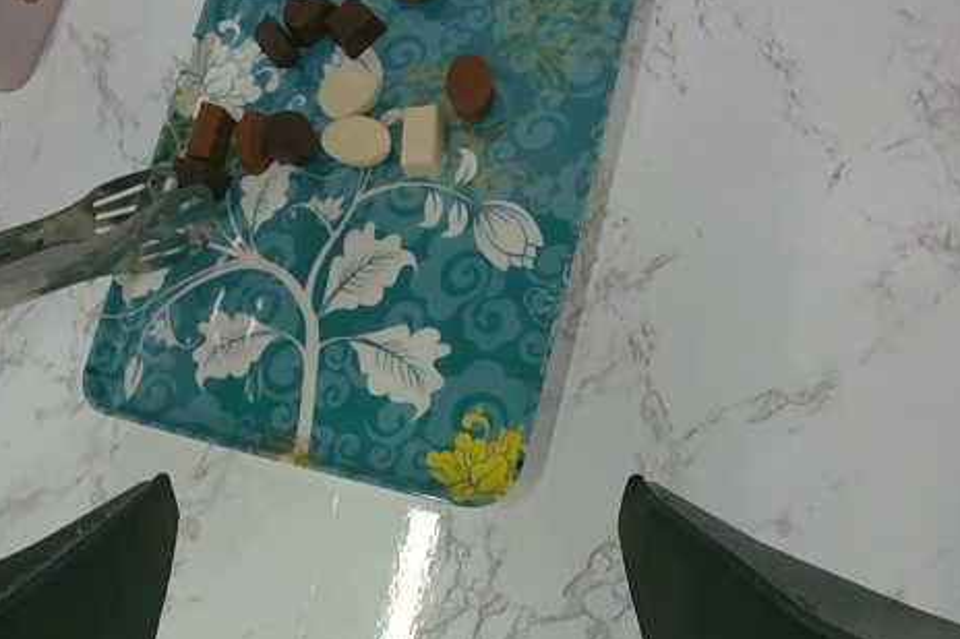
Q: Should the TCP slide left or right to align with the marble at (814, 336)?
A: To center on the marble at (814, 336), the arm must translate right.
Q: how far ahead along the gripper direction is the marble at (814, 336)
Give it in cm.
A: The gripper's remaining advance to be level with the marble at (814, 336) is 16.6 centimeters.
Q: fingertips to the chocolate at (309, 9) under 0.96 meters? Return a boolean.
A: True
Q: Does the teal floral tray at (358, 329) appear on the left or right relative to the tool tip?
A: To grasp the teal floral tray at (358, 329), the jaws have to slide left.
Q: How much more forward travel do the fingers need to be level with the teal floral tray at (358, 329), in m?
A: Along the gripper's pointing direction, the teal floral tray at (358, 329) lies ahead of the fingertips by 0.221 meters.
